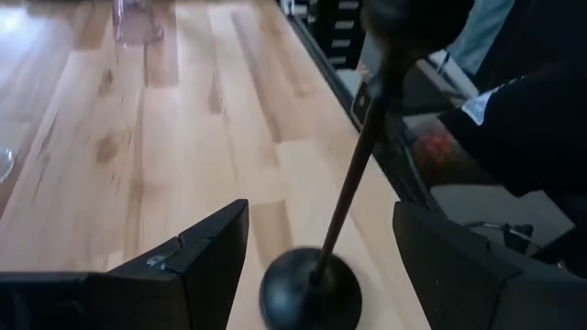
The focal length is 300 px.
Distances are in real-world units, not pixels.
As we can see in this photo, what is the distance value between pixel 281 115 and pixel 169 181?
16.1 centimetres

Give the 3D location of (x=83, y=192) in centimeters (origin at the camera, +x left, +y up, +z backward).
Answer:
(19.2, -2.3, -26.7)

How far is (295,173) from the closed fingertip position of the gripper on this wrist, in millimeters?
202

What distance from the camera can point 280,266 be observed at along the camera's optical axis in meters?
0.218

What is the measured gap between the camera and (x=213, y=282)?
0.074 metres

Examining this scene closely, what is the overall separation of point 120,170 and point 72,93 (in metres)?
0.164

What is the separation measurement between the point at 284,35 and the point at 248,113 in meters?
0.255

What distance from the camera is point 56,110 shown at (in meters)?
0.342

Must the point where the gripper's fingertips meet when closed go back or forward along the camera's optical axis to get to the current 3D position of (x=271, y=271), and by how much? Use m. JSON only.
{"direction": "forward", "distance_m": 0.108}

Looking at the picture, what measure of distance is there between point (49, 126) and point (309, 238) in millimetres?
308

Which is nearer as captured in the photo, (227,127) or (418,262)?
(418,262)

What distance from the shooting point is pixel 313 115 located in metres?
0.386

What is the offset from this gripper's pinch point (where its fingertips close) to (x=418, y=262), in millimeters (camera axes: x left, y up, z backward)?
(-26, -9, 22)

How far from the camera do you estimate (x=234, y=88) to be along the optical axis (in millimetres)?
413

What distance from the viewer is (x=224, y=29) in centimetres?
54.9

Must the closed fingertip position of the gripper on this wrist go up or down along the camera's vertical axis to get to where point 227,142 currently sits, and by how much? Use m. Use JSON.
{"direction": "up", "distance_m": 0.048}

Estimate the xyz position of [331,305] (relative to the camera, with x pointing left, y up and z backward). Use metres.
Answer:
(-0.024, -0.093, -0.200)

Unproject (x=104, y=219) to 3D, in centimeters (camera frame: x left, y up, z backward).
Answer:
(16.3, -4.4, -25.1)

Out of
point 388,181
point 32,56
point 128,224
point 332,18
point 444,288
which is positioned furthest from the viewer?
point 332,18

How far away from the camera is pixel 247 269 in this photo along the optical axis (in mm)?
234

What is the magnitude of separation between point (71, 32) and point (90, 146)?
0.302 m

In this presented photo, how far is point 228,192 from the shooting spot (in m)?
0.285

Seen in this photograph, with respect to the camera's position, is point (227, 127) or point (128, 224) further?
point (227, 127)

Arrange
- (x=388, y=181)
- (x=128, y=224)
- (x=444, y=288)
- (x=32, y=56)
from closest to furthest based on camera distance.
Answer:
(x=444, y=288) < (x=128, y=224) < (x=388, y=181) < (x=32, y=56)

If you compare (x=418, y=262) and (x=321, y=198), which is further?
(x=321, y=198)

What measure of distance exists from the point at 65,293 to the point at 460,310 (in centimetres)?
7.7

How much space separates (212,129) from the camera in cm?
34.6
